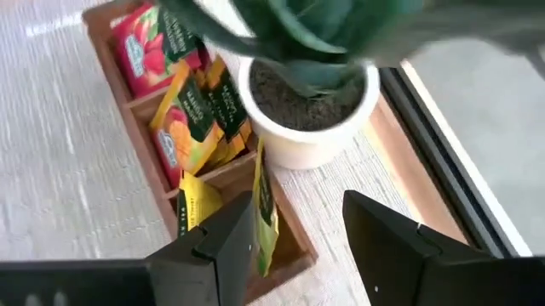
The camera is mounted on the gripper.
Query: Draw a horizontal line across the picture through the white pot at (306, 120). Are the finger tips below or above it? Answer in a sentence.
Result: In the picture, the finger tips are below the white pot at (306, 120).
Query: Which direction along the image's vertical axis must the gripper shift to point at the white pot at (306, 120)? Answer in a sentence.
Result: The gripper, to aim squarely at the white pot at (306, 120), must move in the image up.
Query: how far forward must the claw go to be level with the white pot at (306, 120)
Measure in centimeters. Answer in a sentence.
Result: To be level with the white pot at (306, 120), the gripper must still advance 7.8 cm.
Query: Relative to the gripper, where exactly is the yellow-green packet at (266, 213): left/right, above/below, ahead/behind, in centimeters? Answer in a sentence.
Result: For the tool tip to get to the yellow-green packet at (266, 213), move it 1.7 cm to the left, 2.7 cm down and 3.2 cm forward.
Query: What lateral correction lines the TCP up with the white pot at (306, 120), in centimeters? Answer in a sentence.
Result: The lateral shift required before the jaws line up with the white pot at (306, 120) is 0.8 cm to the right.
